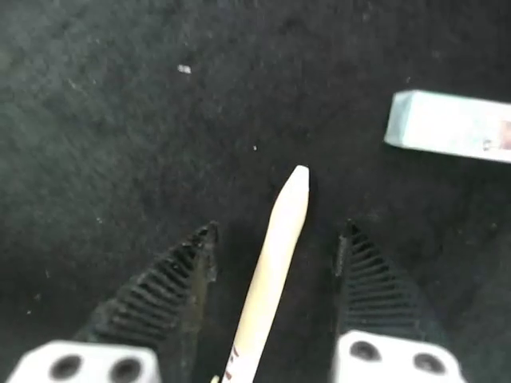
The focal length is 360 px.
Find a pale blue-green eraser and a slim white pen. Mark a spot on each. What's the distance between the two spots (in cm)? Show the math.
Pale blue-green eraser: pixel (447, 127), depth ≈ 11.5 cm
Slim white pen: pixel (291, 195), depth ≈ 12.7 cm
Difference across the image ≈ 5.3 cm
Depth difference = 12.7 - 11.5 = 1.2 cm
Total distance = sqrt(difference across the image^2 + depth difference^2) = sqrt(5.3^2 + 1.2^2) = 5.4 cm
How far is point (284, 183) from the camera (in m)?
0.132
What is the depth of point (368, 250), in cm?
11.2
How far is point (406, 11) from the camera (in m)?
0.121
